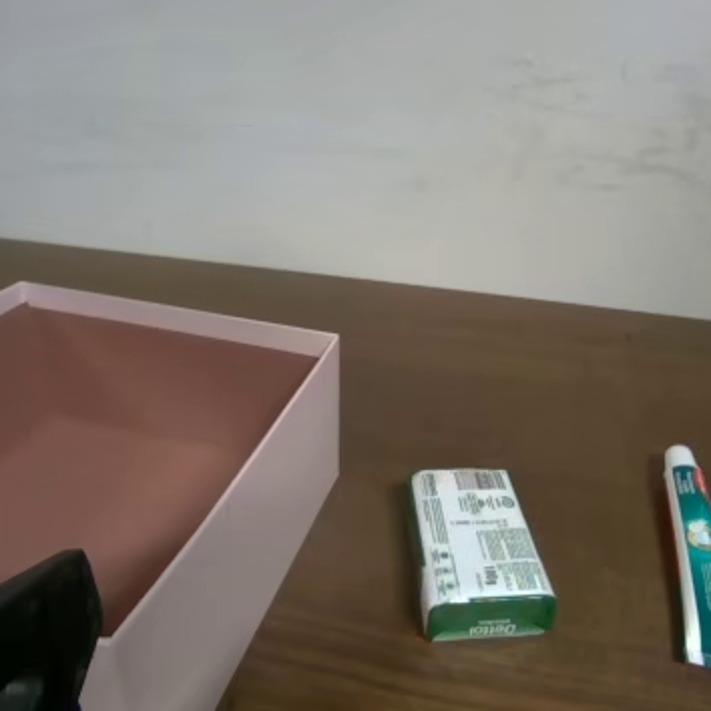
depth at the green-and-white carton at [485, 583]: 28 centimetres.
the green-and-white carton at [485, 583] side relative to gripper (left/right): Right.
